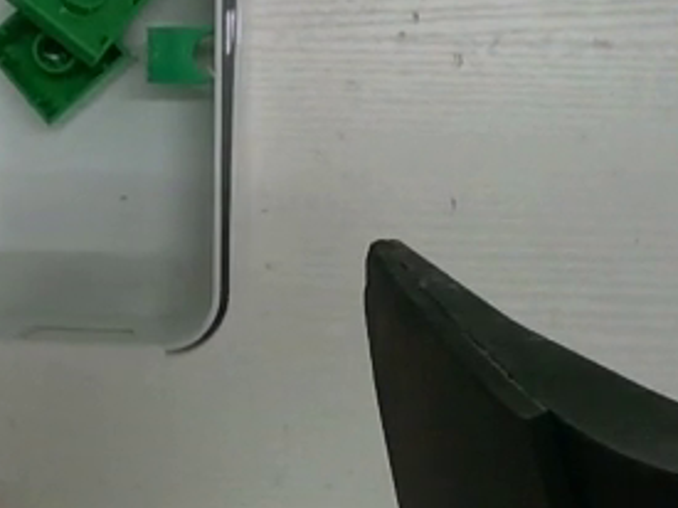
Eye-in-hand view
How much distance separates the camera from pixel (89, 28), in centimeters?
26.2
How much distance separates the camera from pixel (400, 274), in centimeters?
13.1
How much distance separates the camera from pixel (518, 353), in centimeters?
10.3
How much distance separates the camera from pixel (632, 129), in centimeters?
31.3
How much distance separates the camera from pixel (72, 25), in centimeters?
26.0
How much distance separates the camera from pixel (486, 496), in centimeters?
9.6
